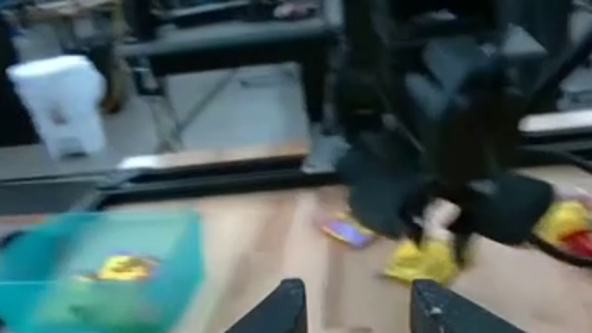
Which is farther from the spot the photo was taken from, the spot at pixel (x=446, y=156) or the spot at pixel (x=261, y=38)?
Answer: the spot at pixel (x=261, y=38)
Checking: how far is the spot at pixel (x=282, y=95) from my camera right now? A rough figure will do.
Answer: about 4.03m
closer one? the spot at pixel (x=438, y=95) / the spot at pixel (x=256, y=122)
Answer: the spot at pixel (x=438, y=95)
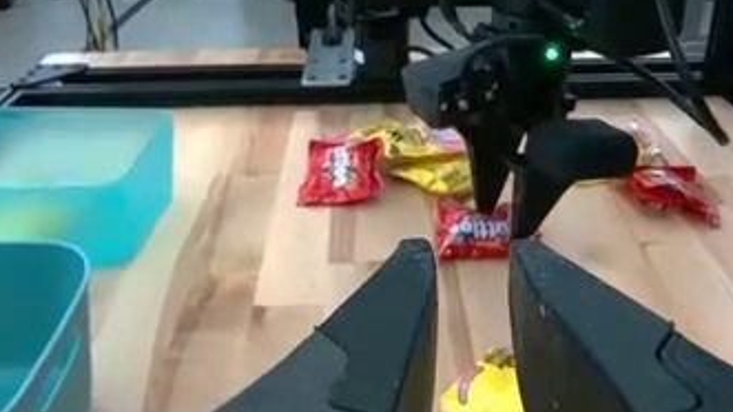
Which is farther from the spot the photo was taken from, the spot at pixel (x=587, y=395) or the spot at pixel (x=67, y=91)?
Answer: the spot at pixel (x=67, y=91)
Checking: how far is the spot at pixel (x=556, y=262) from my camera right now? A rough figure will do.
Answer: about 0.10m
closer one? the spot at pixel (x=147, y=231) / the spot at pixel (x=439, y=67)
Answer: the spot at pixel (x=439, y=67)
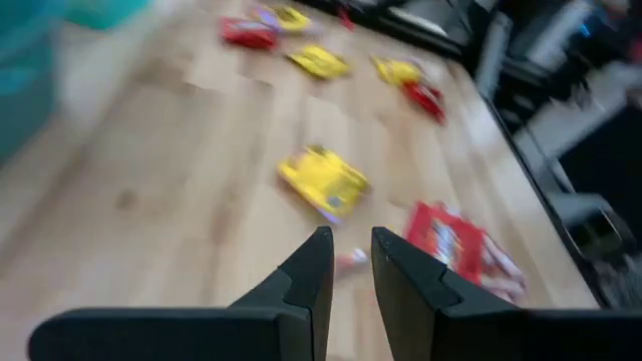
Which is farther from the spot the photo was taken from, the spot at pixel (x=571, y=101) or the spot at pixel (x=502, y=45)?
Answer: the spot at pixel (x=571, y=101)
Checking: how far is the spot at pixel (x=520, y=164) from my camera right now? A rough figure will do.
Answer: about 0.47m
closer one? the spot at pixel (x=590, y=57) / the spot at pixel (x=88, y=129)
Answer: the spot at pixel (x=88, y=129)
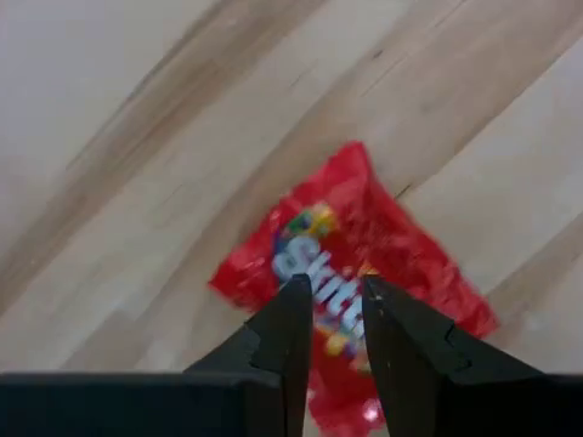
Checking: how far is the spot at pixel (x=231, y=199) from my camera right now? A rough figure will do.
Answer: about 0.13m
